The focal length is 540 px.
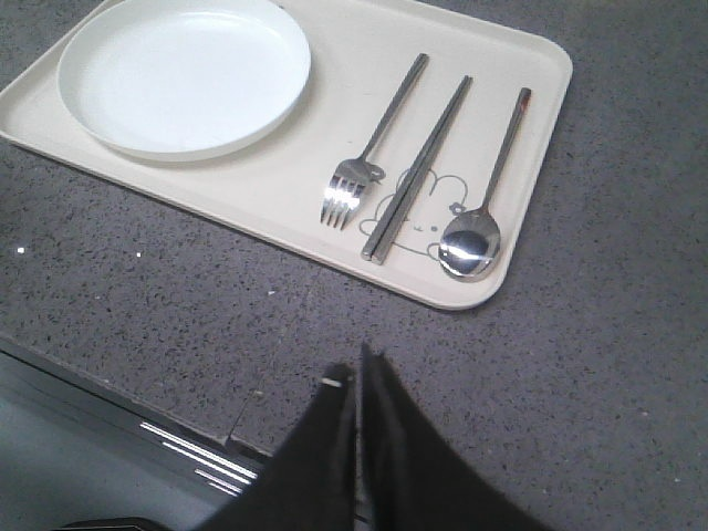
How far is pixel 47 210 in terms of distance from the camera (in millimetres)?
360

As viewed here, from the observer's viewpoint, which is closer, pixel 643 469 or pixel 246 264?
pixel 643 469

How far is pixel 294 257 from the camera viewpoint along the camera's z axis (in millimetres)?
345

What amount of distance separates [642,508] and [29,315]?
34.6 centimetres

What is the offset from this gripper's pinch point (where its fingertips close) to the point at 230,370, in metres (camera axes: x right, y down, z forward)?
(-0.070, 0.034, 0.188)

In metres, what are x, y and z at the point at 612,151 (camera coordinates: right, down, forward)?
(0.189, -0.073, 0.395)

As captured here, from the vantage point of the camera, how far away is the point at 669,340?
31.8cm

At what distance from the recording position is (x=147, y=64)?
43.1 centimetres

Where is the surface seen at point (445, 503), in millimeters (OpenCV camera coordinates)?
(11, 30, 65)

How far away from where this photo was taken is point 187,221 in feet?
1.172

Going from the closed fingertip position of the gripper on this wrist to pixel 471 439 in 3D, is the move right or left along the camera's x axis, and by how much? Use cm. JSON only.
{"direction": "right", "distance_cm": 6.0}

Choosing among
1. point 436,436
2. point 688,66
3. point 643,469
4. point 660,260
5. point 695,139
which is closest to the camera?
point 436,436

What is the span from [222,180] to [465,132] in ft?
0.587

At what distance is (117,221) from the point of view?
1.170 feet

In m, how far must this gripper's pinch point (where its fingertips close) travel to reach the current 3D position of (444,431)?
0.189

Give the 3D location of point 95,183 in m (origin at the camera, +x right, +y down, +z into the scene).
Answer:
(-0.173, -0.047, 0.373)

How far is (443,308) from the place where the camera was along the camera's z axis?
0.322 m

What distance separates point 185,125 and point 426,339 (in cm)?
23.2

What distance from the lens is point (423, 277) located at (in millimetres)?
337

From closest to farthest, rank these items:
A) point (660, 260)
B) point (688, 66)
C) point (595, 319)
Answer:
point (595, 319) < point (660, 260) < point (688, 66)

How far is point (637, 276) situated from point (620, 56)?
0.212m

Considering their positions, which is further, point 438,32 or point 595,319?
point 438,32

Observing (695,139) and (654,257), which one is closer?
(654,257)

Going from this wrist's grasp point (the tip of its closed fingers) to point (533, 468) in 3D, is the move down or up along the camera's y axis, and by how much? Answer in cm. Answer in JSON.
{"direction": "down", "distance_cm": 7.8}

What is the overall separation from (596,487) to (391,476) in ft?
0.821

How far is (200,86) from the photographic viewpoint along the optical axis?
419 millimetres

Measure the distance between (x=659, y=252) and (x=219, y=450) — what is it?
293 mm
